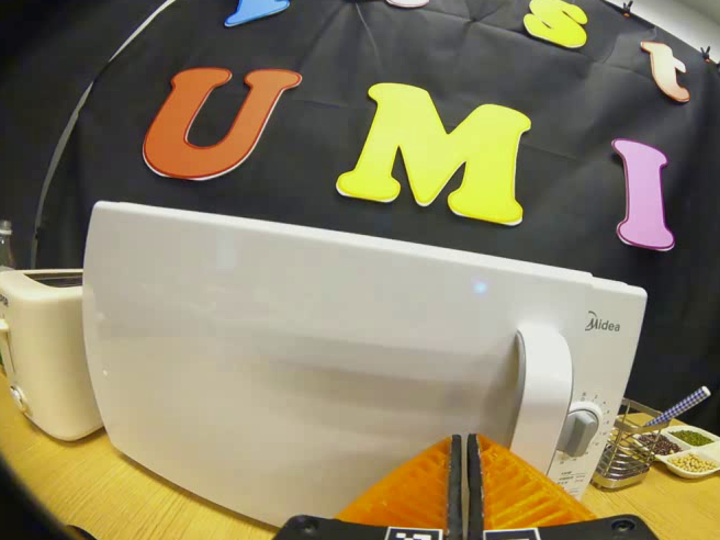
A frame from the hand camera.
- What depth would a depth sensor at the camera report for the white microwave at (304, 363)?
[A] 0.106 meters
[B] 0.174 meters
- B
- farther from camera: the divided dish at (697, 451) than the spot at (370, 279)?
[A] No
[B] Yes
- B
- What distance separates the spot at (574, 27) from the camera?
[A] 0.626 meters
[B] 0.388 meters
[C] 0.241 meters
- A
- Pick the farther one: the spot at (459, 201) or the spot at (237, 442).
[A] the spot at (237, 442)
[B] the spot at (459, 201)
- B
- How far is the spot at (652, 503) from me, looking through this camera?
[A] 1.369 meters
[B] 0.708 meters
[C] 0.189 meters
[D] 0.366 meters
- C
